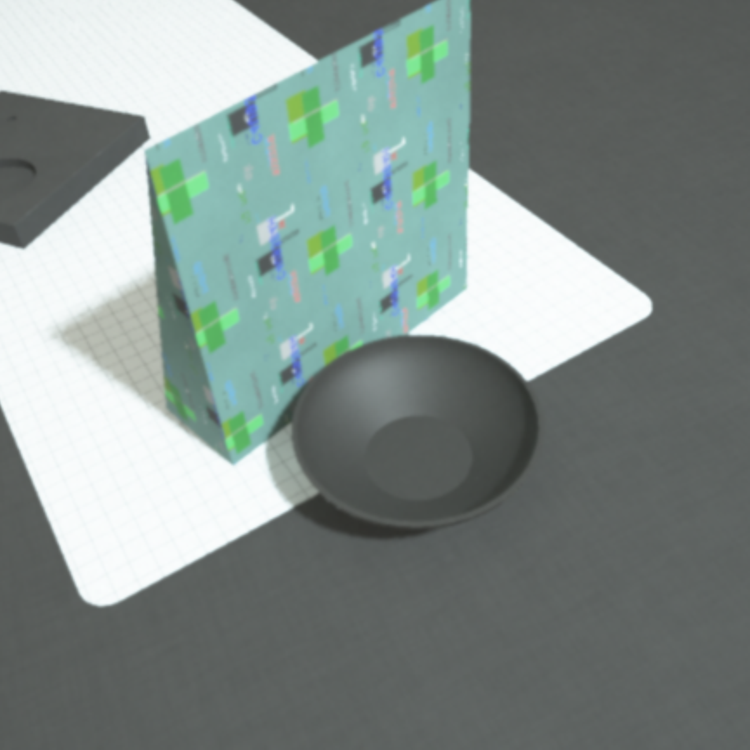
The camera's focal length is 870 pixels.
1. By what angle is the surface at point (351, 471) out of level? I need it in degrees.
30 degrees
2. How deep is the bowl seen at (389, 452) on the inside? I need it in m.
0.022 meters
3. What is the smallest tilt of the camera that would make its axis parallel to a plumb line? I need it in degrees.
44 degrees
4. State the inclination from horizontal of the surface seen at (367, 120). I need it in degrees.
90 degrees
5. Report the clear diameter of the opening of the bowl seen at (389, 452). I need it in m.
0.093 meters
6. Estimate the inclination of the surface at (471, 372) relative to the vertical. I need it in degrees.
45 degrees
